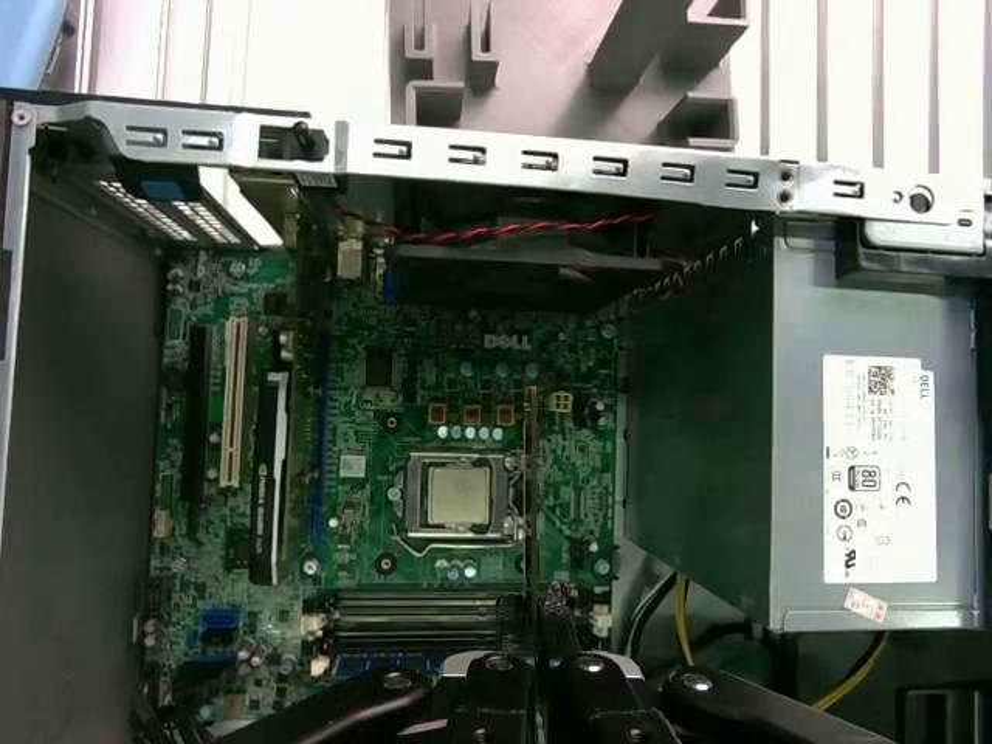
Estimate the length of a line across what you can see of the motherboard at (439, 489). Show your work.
Actual span ≈ 24.5 cm
Edges: (156, 470), (616, 501)
Apparent span = √((616 − 156)² + (501 − 470)²) = 461 px
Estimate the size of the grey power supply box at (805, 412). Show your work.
Actual span ≈ 13.8 cm
Edges: (805, 223), (805, 630)
Apparent span = 630 − 223 = 407 px
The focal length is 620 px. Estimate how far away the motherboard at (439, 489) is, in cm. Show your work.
Distance from the camera = focal length × actual span ÷ apparent span = 620 × 24.5 ÷ 461 = 33.0 cm
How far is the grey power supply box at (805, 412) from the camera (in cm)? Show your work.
Distance from the camera = focal length × actual span ÷ apparent span = 620 × 13.8 ÷ 407 = 21.0 cm
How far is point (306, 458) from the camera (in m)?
0.283
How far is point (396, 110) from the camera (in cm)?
35.1
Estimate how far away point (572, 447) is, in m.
0.343
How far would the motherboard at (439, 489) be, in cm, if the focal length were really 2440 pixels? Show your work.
Distance from the camera = focal length × actual span ÷ apparent span = 2440 × 24.5 ÷ 461 = 129.7 cm
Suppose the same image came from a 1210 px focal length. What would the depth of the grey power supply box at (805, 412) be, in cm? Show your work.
Distance from the camera = focal length × actual span ÷ apparent span = 1210 × 13.8 ÷ 407 = 41.0 cm
